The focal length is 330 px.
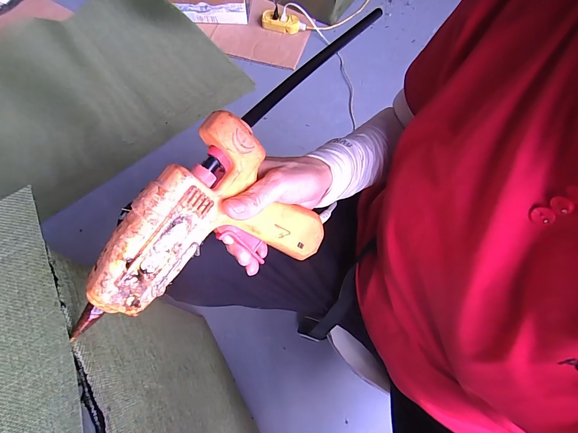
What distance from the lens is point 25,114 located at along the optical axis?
911 millimetres

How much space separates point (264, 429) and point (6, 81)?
3.992 feet

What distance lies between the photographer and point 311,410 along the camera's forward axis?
2.329 ft

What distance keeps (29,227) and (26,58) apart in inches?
43.22

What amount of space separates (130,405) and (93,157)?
85.4 cm

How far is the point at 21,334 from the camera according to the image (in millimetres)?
212

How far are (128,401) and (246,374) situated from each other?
0.522 metres

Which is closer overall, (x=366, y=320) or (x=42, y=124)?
(x=366, y=320)

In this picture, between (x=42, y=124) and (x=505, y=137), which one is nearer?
(x=505, y=137)

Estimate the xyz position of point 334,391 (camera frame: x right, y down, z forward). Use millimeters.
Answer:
(94, 373, 724)

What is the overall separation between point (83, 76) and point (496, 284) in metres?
1.155

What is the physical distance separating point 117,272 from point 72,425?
3.62 inches

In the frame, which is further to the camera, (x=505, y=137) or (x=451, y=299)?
(x=451, y=299)

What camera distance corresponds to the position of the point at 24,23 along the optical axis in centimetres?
100.8

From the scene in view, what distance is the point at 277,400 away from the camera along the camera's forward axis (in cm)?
71.1

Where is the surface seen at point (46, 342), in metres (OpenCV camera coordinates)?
(-0.160, 0.082, 0.208)

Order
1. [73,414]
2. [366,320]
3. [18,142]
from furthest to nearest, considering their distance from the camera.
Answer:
[18,142] > [366,320] > [73,414]

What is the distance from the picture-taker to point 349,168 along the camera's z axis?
12.28 inches

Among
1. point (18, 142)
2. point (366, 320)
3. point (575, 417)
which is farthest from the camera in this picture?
point (18, 142)

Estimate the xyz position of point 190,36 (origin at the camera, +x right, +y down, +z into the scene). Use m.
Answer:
(-0.331, -0.603, 1.044)

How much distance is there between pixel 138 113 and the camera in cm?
96.0

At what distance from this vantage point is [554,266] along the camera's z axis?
0.217 metres

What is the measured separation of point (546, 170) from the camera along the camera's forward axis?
21.6cm
